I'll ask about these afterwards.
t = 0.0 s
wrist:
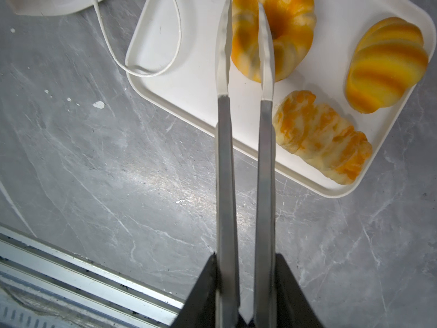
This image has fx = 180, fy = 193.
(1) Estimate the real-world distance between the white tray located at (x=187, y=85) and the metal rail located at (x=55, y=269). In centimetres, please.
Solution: approx 29.3cm
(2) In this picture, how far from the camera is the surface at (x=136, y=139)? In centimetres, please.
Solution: Looks like 24.6cm.
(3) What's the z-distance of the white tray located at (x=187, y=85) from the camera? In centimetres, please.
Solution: About 22.4cm.
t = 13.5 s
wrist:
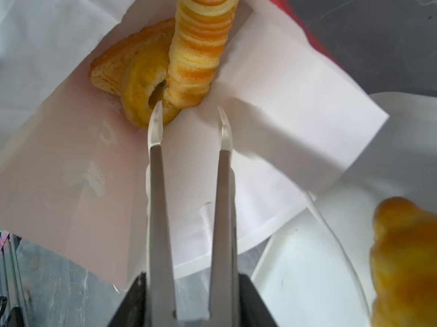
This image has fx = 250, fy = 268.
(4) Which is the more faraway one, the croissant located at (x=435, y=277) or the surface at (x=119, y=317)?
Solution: Probably the croissant located at (x=435, y=277).
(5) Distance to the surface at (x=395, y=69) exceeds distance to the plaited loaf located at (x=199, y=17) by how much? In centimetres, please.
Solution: Just about 4.0cm.
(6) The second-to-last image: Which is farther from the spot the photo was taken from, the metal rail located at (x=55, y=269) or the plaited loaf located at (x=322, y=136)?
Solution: The metal rail is deeper.
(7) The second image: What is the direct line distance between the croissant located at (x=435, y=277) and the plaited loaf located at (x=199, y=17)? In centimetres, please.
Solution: The distance is about 17.3cm.
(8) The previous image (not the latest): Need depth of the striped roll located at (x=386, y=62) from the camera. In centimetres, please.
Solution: Approximately 15.2cm.
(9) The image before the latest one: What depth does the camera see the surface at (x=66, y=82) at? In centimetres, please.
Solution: 24.7cm.
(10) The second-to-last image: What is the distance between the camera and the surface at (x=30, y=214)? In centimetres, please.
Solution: Approximately 28.2cm.
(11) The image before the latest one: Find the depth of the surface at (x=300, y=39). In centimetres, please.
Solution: The surface at (x=300, y=39) sits about 16.3cm away.
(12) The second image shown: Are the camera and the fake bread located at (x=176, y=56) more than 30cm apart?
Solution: No.
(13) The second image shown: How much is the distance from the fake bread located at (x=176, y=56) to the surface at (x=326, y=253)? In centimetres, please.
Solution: Roughly 16.6cm in a straight line.
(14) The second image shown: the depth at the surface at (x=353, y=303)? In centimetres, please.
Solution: Around 16.2cm.
